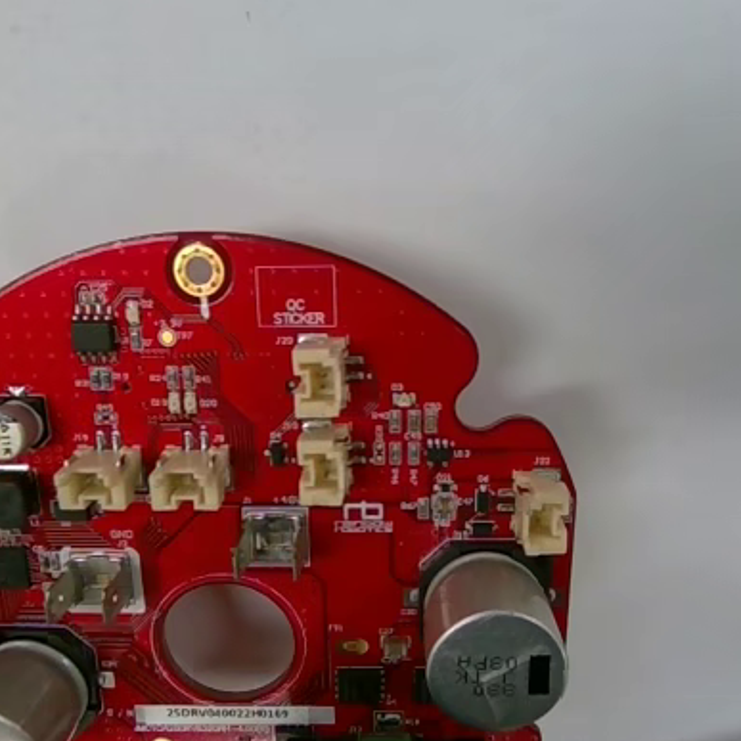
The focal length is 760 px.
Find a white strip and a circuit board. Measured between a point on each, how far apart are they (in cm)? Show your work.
White strip: pixel (144, 717), depth ≈ 10.9 cm
Circuit board: pixel (159, 456), depth ≈ 9.7 cm
Offset in the image plane ≈ 3.9 cm
Depth offset = 10.9 - 9.7 = 1.2 cm
Total distance = √(offset in the image plane² + depth offset²) = √(3.9² + 1.2²) = 4.1 cm
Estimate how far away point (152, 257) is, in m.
0.09
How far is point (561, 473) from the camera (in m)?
0.10
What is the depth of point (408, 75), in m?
0.10
